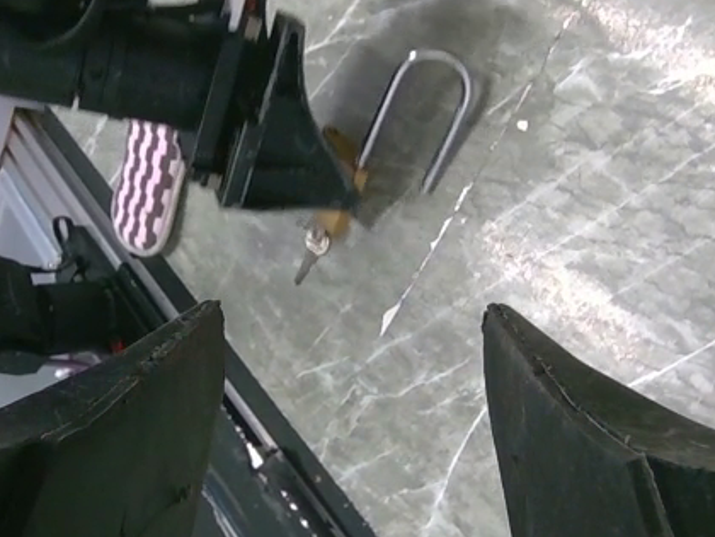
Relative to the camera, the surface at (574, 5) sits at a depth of 32.7 centimetres.
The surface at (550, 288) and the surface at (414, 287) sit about 8.6 centimetres from each other.
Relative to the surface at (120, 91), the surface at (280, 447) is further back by 17.5 centimetres.
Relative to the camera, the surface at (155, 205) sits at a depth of 54.7 centimetres.
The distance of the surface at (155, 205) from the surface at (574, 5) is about 36.0 centimetres.
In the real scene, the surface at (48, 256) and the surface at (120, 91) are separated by 44.8 centimetres, point to point.
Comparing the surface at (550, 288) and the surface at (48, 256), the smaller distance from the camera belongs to the surface at (550, 288).
